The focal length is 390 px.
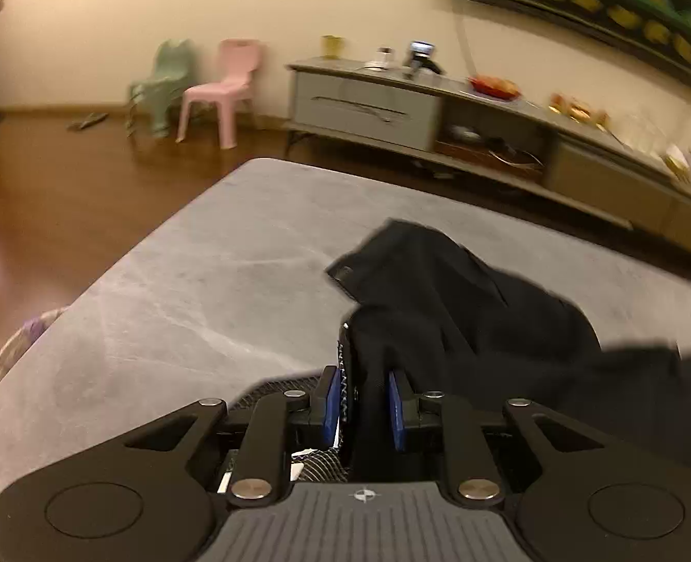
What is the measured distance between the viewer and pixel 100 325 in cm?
26.7

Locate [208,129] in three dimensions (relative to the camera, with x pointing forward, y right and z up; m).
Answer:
(1.954, -0.774, 0.845)

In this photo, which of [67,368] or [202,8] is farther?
[202,8]

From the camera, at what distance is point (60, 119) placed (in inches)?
87.97

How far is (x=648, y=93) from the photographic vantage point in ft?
3.92

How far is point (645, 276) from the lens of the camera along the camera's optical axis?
408 mm

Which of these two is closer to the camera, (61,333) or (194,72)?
(61,333)

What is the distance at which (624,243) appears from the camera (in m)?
1.39

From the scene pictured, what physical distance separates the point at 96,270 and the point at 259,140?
1120 mm

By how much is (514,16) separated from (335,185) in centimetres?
150.0

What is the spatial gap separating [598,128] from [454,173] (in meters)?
0.75

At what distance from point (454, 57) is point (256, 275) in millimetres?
1636

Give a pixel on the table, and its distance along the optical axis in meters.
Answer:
(203, 280), 0.316 meters

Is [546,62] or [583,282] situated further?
[546,62]

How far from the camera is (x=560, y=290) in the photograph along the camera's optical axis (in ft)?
1.18

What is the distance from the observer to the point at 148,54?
1.92 metres

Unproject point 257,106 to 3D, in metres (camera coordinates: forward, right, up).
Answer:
(1.953, -0.496, 0.966)

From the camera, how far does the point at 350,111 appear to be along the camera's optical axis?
1457 millimetres
